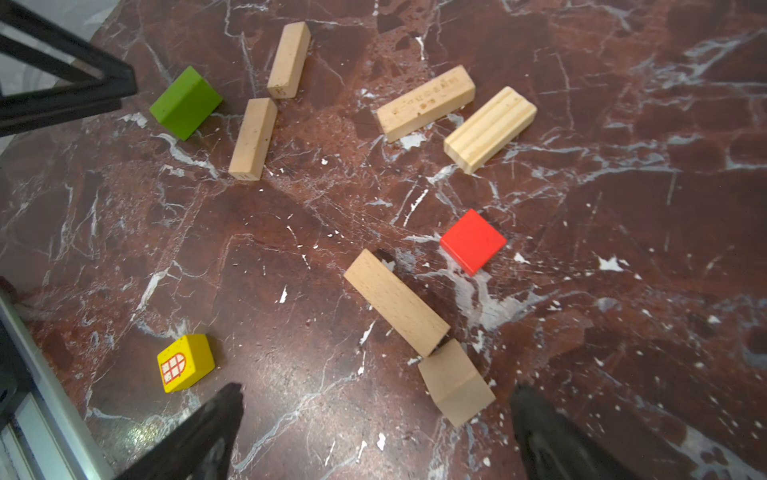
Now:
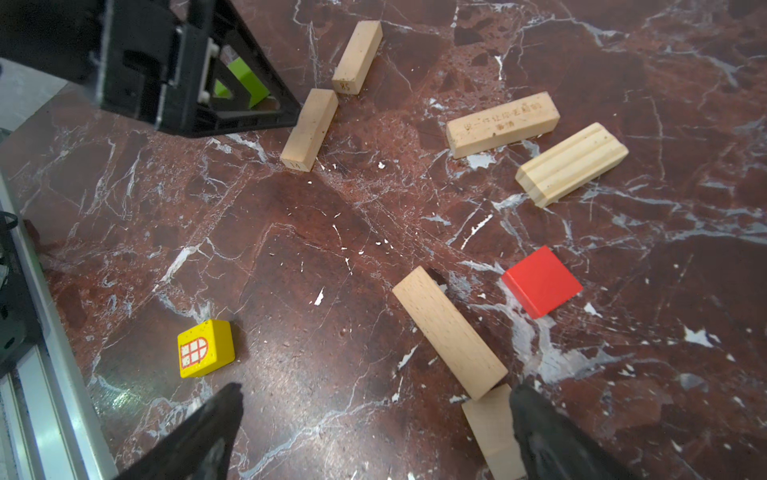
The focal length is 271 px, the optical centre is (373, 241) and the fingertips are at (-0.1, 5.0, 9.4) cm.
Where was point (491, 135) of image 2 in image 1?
[416, 115]
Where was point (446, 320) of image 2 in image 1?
[393, 293]
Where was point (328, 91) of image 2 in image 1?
[265, 98]
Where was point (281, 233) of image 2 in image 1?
[241, 243]
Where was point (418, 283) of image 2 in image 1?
[365, 265]
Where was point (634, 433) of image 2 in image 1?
[564, 358]
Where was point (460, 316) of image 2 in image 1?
[405, 287]
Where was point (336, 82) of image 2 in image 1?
[271, 89]
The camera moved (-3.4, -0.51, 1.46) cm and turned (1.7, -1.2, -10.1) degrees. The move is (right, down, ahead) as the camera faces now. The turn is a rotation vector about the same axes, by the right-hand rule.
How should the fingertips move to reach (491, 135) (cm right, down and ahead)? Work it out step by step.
Same point in image 1: (416, 115)
Lens distortion: small
Corrected for the turn = (416, 115) rotated by (-1.7, 1.2, 10.1) degrees = (442, 134)
Parallax in x = 442 - 491 = -49 px
Pixels from centre = 442 - 373 = 69 px
Depth = (focal length * move right - pixels from centre * move ahead) / parallax = (271 * (-3.4) - 69 * 1.46) / (-49) = (-921.4 - 100.74) / (-49) = -1022.14 / (-49) = 20.9 cm
Right of the camera: about 9.1 cm
Down from the camera: about -7.7 cm
Offset = (right, down, depth) - fingertips = (9.1, -7.7, 20.9) - (-0.1, 5.0, 9.4) = (9.2, -12.7, 11.5) cm
Between the fingers? no
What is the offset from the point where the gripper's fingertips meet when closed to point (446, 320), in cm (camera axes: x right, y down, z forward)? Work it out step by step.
Same point in image 1: (393, 293)
Lens distortion: small
Corrected for the turn = (393, 293) rotated by (-1.7, 1.2, 10.1) degrees = (389, 305)
Parallax in x = 389 - 446 = -57 px
Pixels from centre = 389 - 373 = 16 px
Depth = (focal length * move right - pixels from centre * move ahead) / parallax = (271 * (-3.4) - 16 * 1.46) / (-57) = (-921.4 - 23.36) / (-57) = -944.76 / (-57) = 16.6 cm
Right of the camera: about 4.5 cm
Down from the camera: about 4.5 cm
Offset = (right, down, depth) - fingertips = (4.5, 4.5, 16.6) - (-0.1, 5.0, 9.4) = (4.6, -0.5, 7.2) cm
Between the fingers? no
